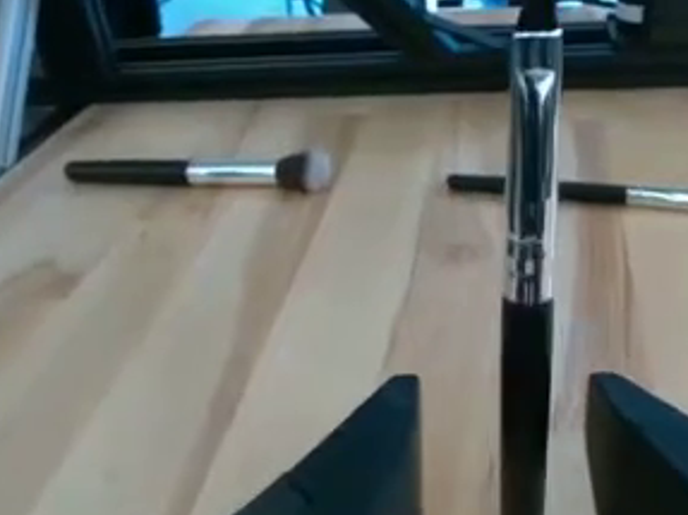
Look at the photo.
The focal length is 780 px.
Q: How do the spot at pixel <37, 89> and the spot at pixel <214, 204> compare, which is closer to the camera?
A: The spot at pixel <214, 204>.
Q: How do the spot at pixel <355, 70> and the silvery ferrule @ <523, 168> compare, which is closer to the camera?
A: The silvery ferrule @ <523, 168>.
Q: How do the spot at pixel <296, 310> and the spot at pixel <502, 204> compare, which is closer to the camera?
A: The spot at pixel <296, 310>.
